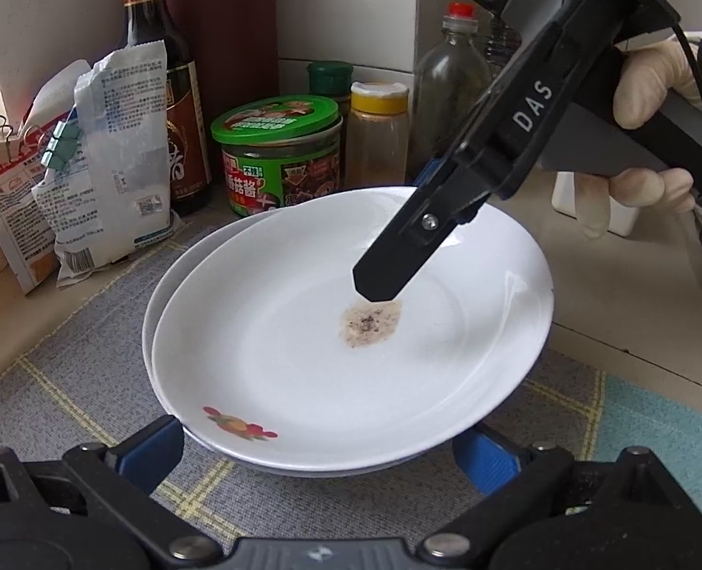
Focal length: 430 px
Query: Estimate how far the point at column 199, row 45 lies from the point at column 217, row 356 in the physical scene. (Unit: m)
Result: Around 0.272m
Query: What's the distance to the point at column 246, row 151 from the camera position? (Unit: m)
Result: Around 0.297m
Query: Tell me the distance from the camera to the point at column 217, row 356. (Unit: m)
Result: Around 0.168m
Query: Could you check if the point at column 324, row 29 is closer to the camera than 0.21m?
Result: No
Query: Range to the point at column 36, row 266? (Unit: m)
Result: Around 0.265m
Query: Which one is farther, camera-wise: the point at column 3, row 467 or the point at column 119, row 331?
Result: The point at column 119, row 331
